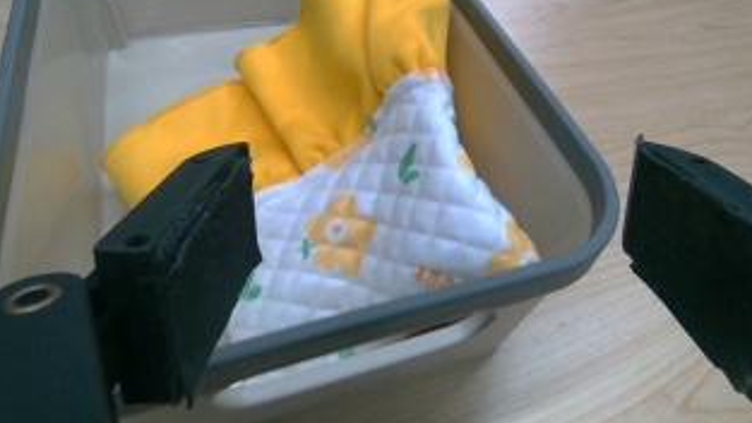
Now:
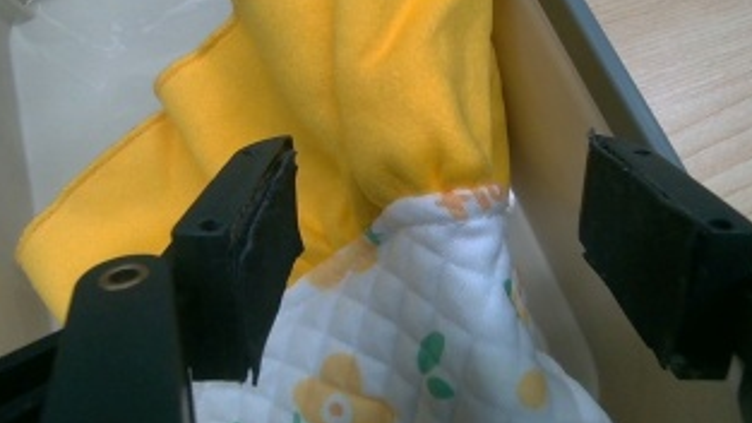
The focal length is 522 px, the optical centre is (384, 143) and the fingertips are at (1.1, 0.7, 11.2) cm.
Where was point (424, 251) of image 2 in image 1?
[408, 105]
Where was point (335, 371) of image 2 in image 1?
[337, 204]
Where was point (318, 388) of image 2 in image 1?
[324, 218]
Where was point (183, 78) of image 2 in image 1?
[256, 55]
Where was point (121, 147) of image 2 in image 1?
[200, 94]
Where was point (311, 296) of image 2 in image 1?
[323, 175]
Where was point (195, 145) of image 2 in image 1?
[258, 89]
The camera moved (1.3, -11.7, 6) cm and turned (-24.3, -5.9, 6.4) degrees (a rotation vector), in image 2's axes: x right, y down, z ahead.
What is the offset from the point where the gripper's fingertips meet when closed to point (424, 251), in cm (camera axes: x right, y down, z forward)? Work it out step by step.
In image 1: (408, 105)
Lens distortion: small
Without the rotation = (408, 105) rotated by (24.3, 5.9, -6.4) degrees = (451, -148)
Shift in y = -148 − 251 = -399 px
Pixels from centre = -148 − 143 = -291 px
Depth = (focal length × move down − pixels from centre × move ahead) / shift = (522 × (-11.7) − (-291) × 6) / (-399) = (-6107.4 − (-1746)) / (-399) = -4361.4 / (-399) = 10.9 cm
Right of the camera = (x − centre x) × depth / focal length = (424 − 384) × 10.9 / 522 = 0.8 cm
Down from the camera = (y − centre y) × depth / focal length = (251 − 143) × 10.9 / 522 = 2.3 cm
Offset = (right, down, depth) − fingertips = (0.8, 2.3, 10.9) − (1.1, 0.7, 11.2) = (-0.3, 1.6, -0.3) cm
Is that point where the fingertips would close? maybe
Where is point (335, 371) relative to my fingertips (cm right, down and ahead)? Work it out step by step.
In image 1: (337, 204)
Lens distortion: small
Without the rotation = (337, 204) rotated by (24.3, 5.9, -6.4) degrees = (385, -20)
Shift in y = -20 − 371 = -391 px
Pixels from centre = -20 − 143 = -163 px
Depth = (focal length × move down − pixels from centre × move ahead) / shift = (522 × (-11.7) − (-163) × 6) / (-391) = (-6107.4 − (-978)) / (-391) = -5129.4 / (-391) = 13.1 cm
Right of the camera = (x − centre x) × depth / focal length = (335 − 384) × 13.1 / 522 = -1.2 cm
Down from the camera = (y − centre y) × depth / focal length = (371 − 143) × 13.1 / 522 = 5.7 cm
Offset = (right, down, depth) − fingertips = (-1.2, 5.7, 13.1) − (1.1, 0.7, 11.2) = (-2.3, 5.0, 1.9) cm
Is that point where the fingertips would close? no
